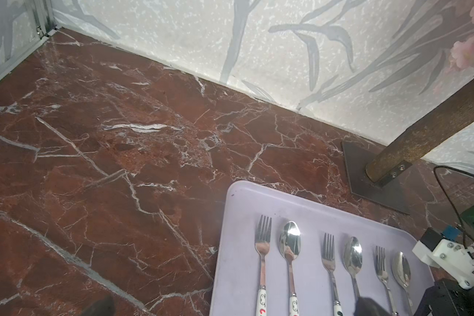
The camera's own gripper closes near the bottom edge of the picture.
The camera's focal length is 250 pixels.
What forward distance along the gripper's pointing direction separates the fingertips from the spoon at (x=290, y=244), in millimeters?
218 mm
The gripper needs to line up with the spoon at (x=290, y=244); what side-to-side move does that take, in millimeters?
87 mm right
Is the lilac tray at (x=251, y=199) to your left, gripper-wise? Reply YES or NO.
NO
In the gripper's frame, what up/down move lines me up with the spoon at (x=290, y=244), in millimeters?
166 mm down
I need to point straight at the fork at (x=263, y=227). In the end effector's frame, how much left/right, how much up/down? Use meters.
0.049 m right, then 0.155 m down
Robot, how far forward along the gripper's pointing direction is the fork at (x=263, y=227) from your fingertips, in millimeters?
241 mm
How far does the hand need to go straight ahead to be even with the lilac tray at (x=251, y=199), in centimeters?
28.0 cm
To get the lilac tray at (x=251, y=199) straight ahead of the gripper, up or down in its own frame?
down
